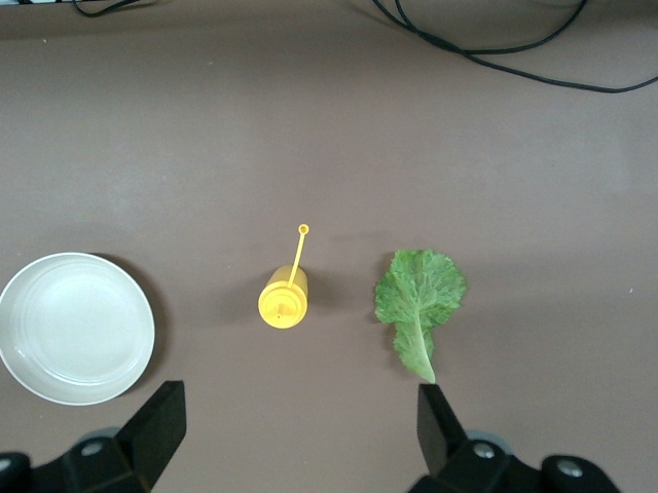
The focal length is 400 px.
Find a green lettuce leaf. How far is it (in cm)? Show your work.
Position in the image: (422, 290)
Endpoints: (399, 354), (433, 251)
Apparent size = sqrt((433 - 399)^2 + (354 - 251)^2) = 108 px
Real size ≈ 14.3 cm
Depth = focal length * real size / apparent size = 400 * 14.3 / 108 = 53.0 cm
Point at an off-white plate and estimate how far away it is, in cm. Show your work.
Position in the image: (76, 317)
Endpoints: (77, 253), (77, 405)
Apparent size = 405 - 253 = 152 px
Real size ≈ 19.8 cm
Depth = focal length * real size / apparent size = 400 * 19.8 / 152 = 52.1 cm
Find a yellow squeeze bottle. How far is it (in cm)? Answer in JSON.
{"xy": [282, 302], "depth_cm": 37.8}
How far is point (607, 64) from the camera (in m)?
0.52
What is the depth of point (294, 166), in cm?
51.8
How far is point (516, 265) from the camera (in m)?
0.54
